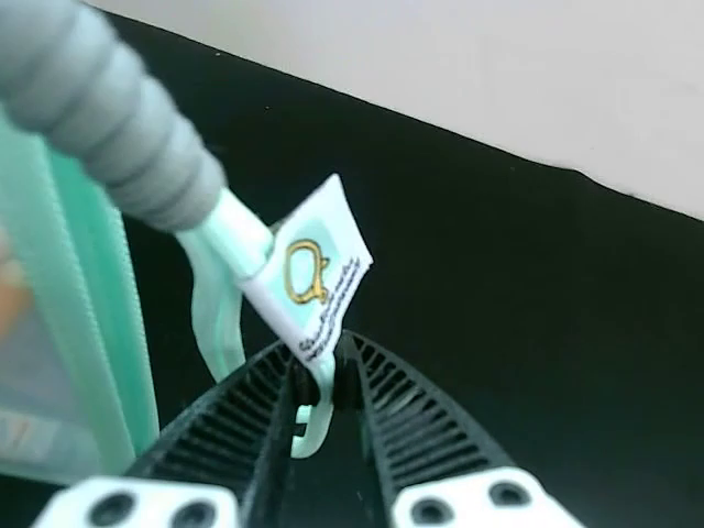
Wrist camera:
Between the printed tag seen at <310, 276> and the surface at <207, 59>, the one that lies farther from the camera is the surface at <207, 59>.
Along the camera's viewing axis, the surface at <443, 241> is 0.32 m out.
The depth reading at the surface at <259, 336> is 0.26 m.
